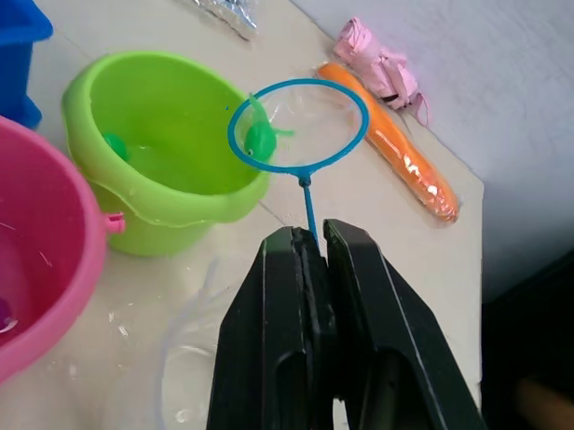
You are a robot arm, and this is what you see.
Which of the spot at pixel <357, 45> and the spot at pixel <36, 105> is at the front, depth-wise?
spot at pixel <36, 105>
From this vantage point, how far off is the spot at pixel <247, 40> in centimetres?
47.0
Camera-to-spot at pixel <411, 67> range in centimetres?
58.6
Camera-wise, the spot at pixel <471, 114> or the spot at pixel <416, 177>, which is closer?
spot at pixel <416, 177>
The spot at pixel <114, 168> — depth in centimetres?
17.4
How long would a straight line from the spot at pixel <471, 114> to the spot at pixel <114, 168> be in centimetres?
59.1
